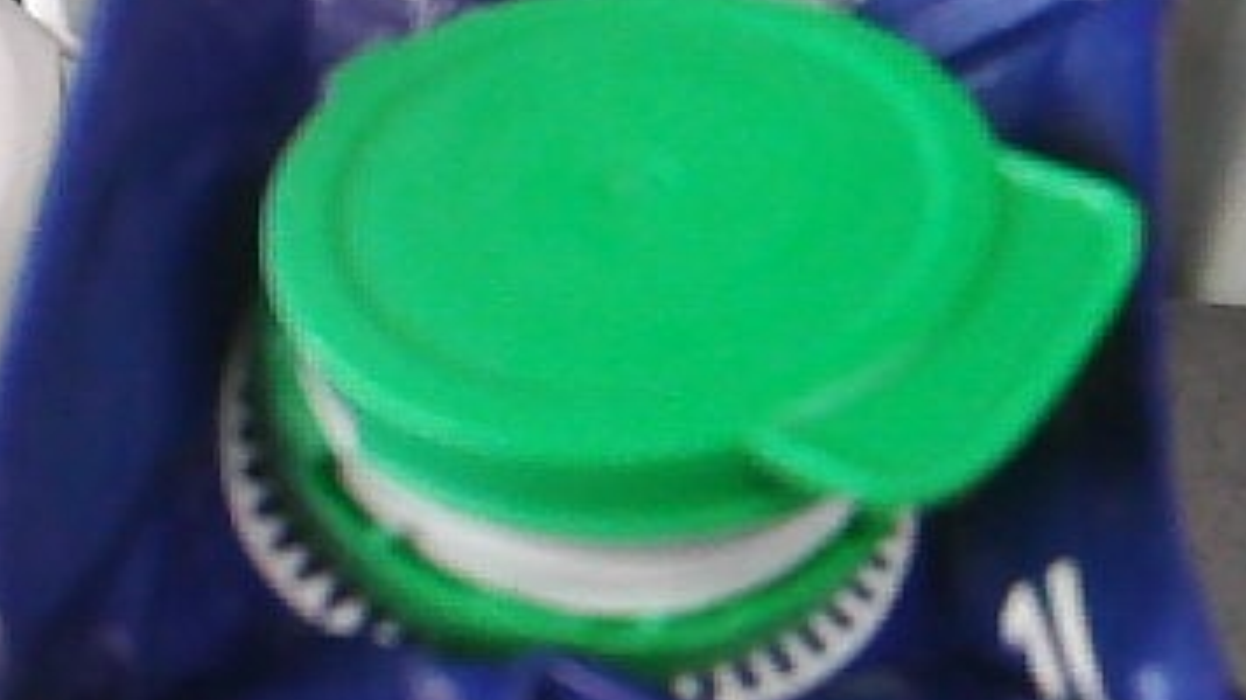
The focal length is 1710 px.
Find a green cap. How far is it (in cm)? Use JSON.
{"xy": [638, 260], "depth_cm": 6.6}
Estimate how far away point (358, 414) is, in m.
0.06
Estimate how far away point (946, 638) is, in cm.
7.1
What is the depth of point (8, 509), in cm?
6.1
